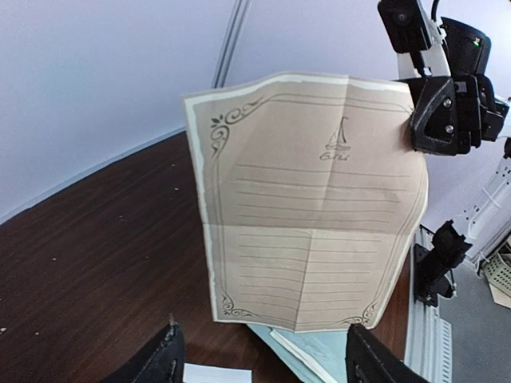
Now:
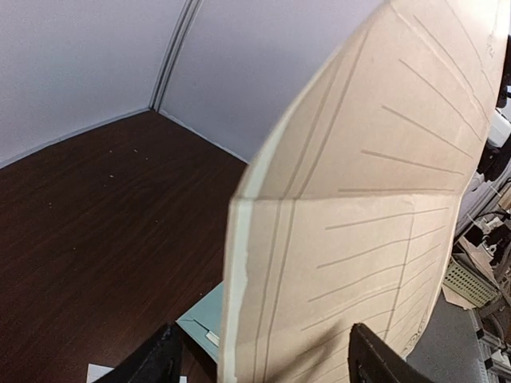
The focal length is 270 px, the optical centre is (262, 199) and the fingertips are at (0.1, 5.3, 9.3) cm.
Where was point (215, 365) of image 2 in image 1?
[285, 367]
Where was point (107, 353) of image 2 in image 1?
[191, 351]
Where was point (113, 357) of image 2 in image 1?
[198, 356]
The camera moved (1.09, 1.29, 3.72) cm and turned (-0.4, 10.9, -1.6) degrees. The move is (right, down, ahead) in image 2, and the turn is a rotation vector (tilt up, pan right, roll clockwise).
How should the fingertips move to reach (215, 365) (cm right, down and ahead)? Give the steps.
Match in image 1: (285, 367)
Lens distortion: large, but it has little effect on this depth
Corrected for the turn = (285, 367) rotated by (0.4, -10.9, 1.6) degrees = (229, 365)
Disparity in x = 229 − 215 = 14 px
Pixels from centre = 229 − 262 = -33 px
Depth = (focal length × move right − pixels from centre × move ahead) / disparity = (270 × 1.09 − (-33) × 3.72) / 14 = (294.3 − (-122.76)) / 14 = 417.06 / 14 = 29.8 cm
Right of the camera ≈ -6.1 cm
Down from the camera ≈ 21.2 cm
From the fingertips = (right, down, depth) − fingertips = (-6.1, 21.2, 29.8) − (0.1, 5.3, 9.3) = (-6.2, 15.9, 20.5) cm
Between the fingers? no
